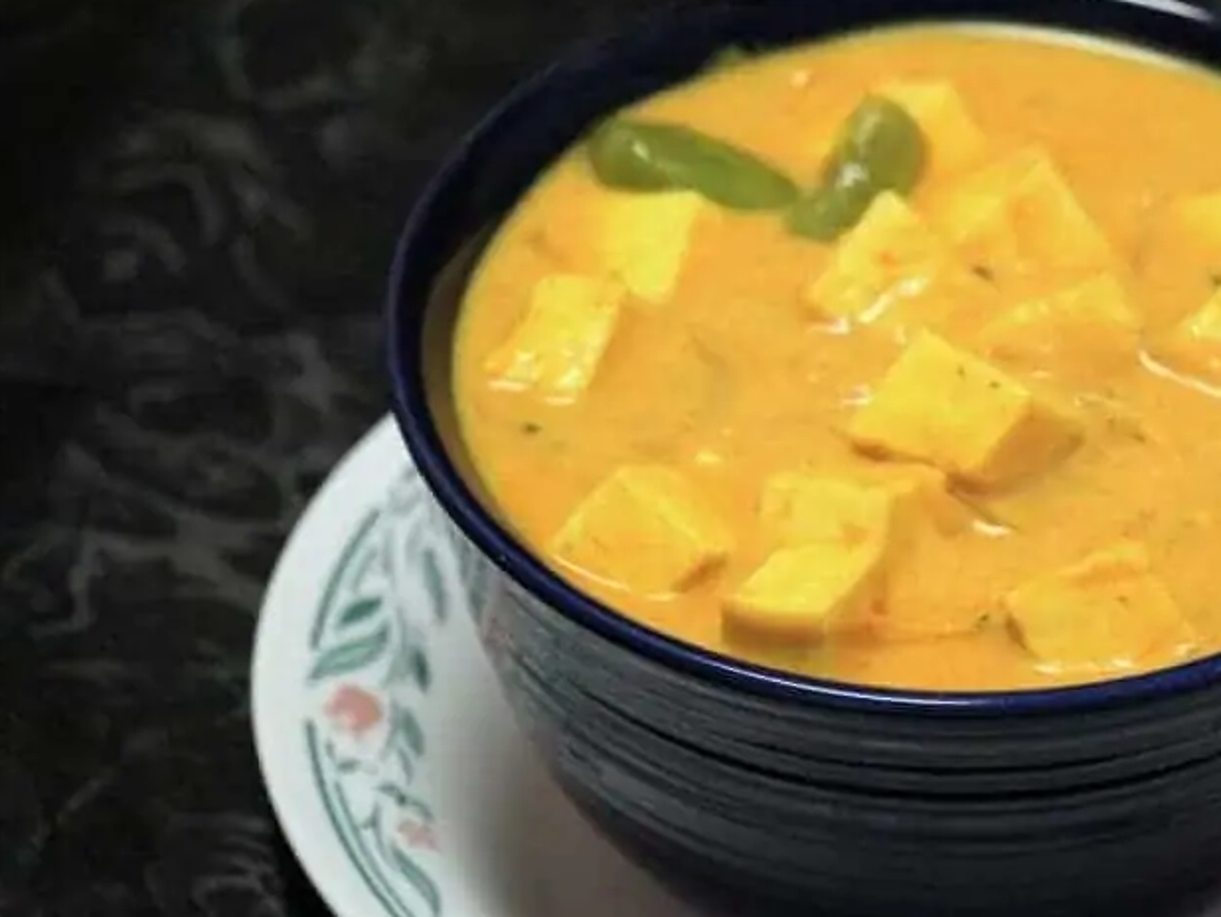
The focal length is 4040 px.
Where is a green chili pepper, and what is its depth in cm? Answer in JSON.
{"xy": [686, 165], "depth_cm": 55.0}
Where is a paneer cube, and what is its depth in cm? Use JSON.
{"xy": [963, 417], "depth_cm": 50.3}
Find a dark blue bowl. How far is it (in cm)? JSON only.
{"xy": [890, 765], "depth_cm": 47.3}
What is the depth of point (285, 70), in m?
0.731
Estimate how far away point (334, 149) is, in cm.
70.8
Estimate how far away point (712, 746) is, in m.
0.482
